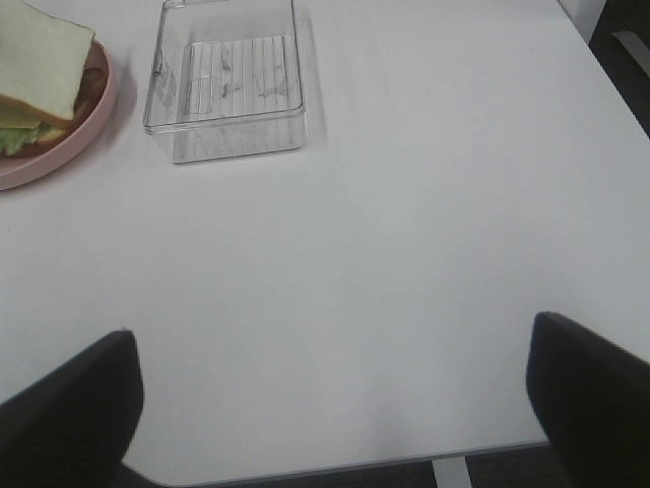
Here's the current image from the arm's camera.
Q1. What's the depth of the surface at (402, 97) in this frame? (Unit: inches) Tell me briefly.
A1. Depth: 18.6 in.

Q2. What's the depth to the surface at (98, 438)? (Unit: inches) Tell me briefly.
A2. 3.9 in.

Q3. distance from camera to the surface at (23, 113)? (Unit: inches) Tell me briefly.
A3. It's about 17.9 in away.

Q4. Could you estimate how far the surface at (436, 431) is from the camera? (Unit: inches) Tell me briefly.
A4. Maybe 12.0 in.

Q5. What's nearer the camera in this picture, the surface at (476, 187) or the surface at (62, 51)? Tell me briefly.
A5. It's the surface at (476, 187).

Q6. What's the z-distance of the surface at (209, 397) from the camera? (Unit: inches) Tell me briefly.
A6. I'd estimate 12.9 in.

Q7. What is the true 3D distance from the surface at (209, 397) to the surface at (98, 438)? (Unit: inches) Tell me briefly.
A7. roughly 9.5 in

